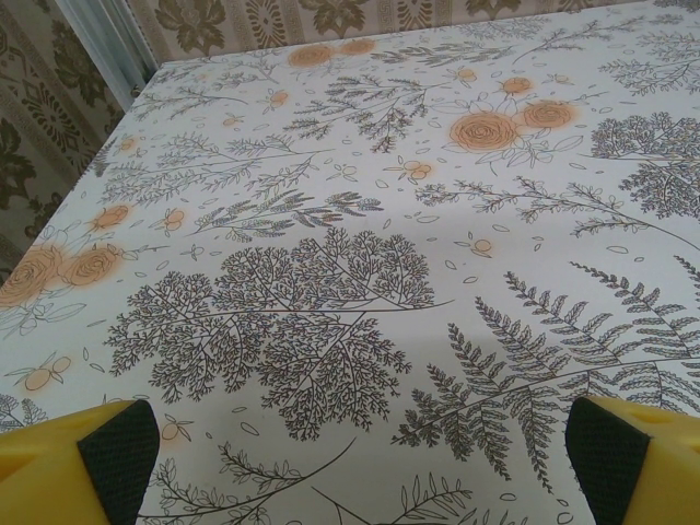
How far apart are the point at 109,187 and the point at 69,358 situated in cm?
13.1

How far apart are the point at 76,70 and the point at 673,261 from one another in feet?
1.543

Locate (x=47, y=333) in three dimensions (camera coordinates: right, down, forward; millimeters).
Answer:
(-153, 35, 211)

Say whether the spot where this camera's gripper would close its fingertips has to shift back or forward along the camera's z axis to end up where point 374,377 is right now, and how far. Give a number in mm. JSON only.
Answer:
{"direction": "forward", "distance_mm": 77}

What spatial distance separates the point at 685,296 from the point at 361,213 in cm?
14.9

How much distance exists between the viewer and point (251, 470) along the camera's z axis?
155 mm

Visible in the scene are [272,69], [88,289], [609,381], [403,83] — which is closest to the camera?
[609,381]

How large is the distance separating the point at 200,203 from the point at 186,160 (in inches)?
2.03

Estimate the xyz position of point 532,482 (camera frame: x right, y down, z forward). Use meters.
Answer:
(0.059, 0.072, 0.139)

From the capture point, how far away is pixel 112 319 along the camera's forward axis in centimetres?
21.1

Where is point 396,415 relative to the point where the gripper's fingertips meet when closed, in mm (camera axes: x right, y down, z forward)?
(14, 23, 66)

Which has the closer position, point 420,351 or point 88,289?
point 420,351

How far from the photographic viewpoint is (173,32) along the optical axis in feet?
1.374

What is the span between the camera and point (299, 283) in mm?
207

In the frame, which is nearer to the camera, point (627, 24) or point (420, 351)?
point (420, 351)

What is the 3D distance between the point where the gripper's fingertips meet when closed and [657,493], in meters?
0.054

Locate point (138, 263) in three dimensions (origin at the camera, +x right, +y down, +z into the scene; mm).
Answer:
(-119, 0, 234)

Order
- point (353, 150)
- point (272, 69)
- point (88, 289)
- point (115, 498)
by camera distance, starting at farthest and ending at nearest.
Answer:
point (272, 69)
point (353, 150)
point (88, 289)
point (115, 498)

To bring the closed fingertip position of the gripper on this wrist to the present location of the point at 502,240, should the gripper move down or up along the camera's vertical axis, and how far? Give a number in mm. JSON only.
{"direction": "up", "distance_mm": 45}

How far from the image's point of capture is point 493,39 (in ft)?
1.088

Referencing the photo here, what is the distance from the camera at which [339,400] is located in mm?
167

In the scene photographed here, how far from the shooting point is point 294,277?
0.210 m

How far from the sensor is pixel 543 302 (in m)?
0.181

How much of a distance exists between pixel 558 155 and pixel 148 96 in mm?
326

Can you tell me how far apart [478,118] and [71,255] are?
260 mm

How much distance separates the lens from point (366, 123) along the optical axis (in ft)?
0.933

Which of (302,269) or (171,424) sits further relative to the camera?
(302,269)
